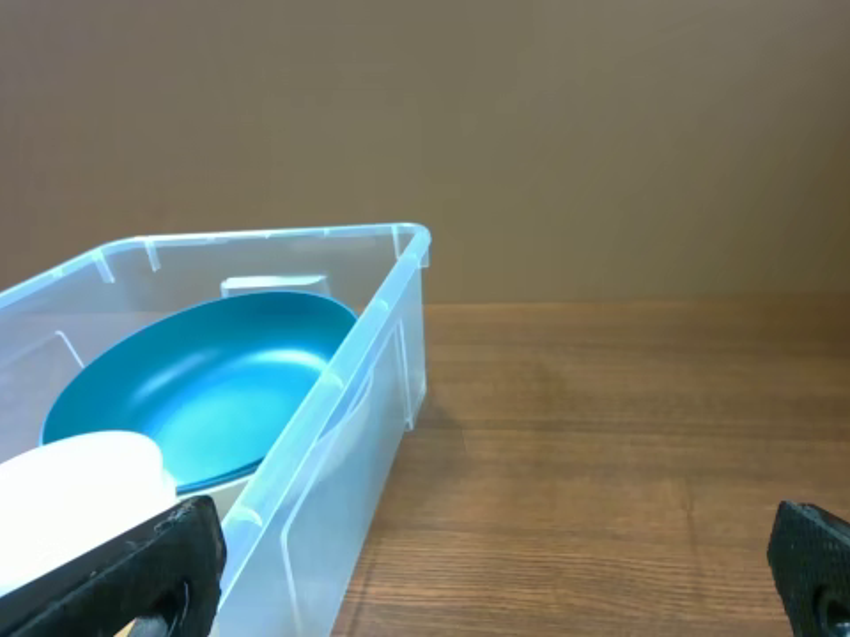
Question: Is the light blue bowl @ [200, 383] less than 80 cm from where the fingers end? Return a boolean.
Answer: True

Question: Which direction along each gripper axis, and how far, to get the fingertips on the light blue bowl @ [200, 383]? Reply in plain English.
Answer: It's 24.0 cm to the left, 15.6 cm down and 30.3 cm forward in the gripper's frame.

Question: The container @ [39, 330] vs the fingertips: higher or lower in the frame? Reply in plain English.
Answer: In the frame, the container @ [39, 330] appears higher than the fingertips.

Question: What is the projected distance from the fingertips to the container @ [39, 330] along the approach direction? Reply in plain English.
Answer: About 27.6 cm.

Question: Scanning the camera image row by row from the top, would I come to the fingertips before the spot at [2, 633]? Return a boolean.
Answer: True.

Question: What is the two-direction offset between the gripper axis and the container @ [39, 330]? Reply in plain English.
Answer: In the tool frame, pointing the fingers straight at the container @ [39, 330] calls for a shift of 32.5 cm to the left and 9.9 cm down.

